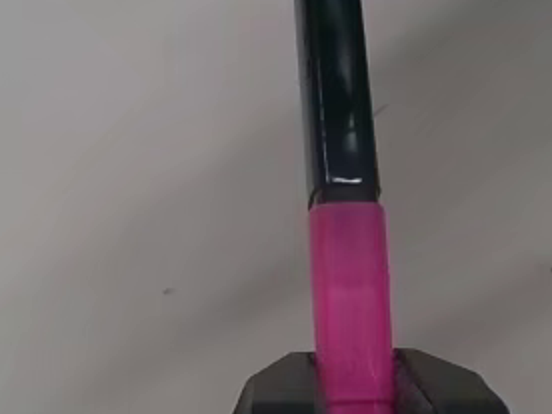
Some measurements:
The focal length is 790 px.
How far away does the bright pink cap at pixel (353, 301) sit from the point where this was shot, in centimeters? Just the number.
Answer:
9.8
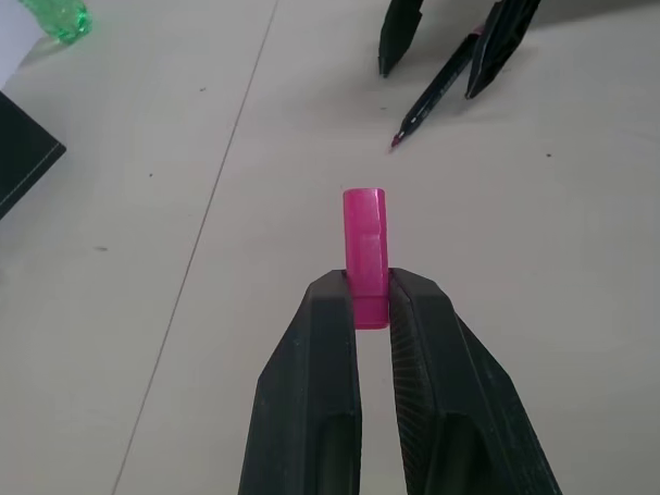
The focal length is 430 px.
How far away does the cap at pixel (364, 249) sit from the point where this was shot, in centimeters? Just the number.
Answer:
9.7
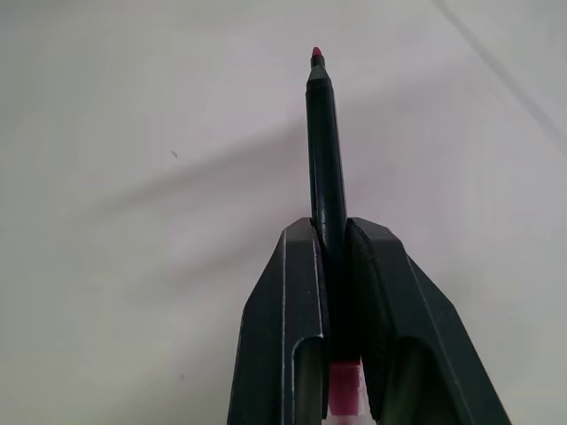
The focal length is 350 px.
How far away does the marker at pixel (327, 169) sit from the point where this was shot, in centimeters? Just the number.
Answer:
9.5
